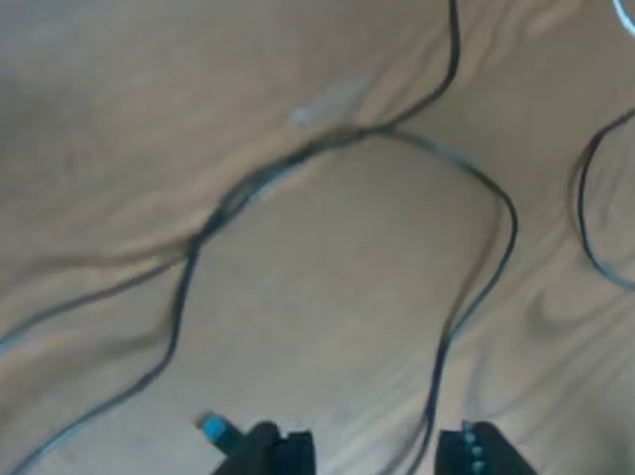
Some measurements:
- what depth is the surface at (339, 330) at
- roughly 449 mm
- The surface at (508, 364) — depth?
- roughly 483 mm
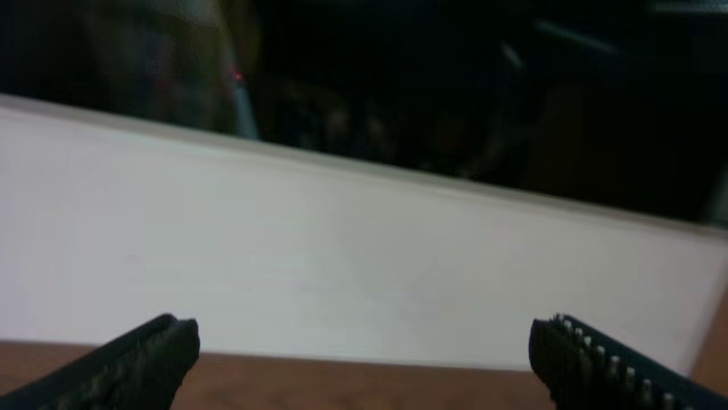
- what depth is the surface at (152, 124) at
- roughly 576 mm
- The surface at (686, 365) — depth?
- roughly 918 mm
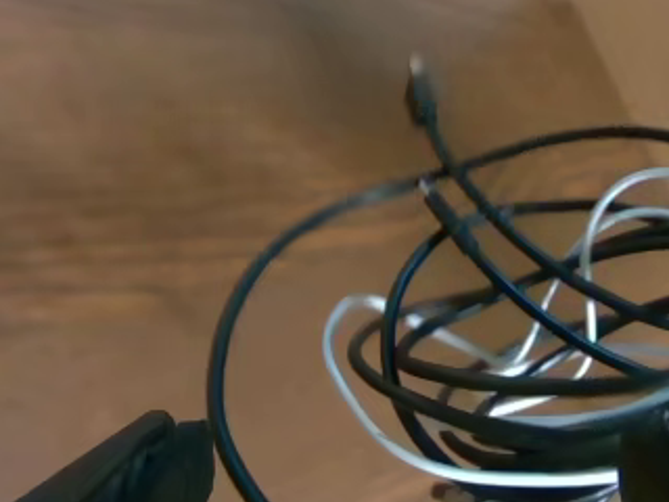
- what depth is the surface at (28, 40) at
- roughly 436 mm
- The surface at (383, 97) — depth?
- roughly 616 mm
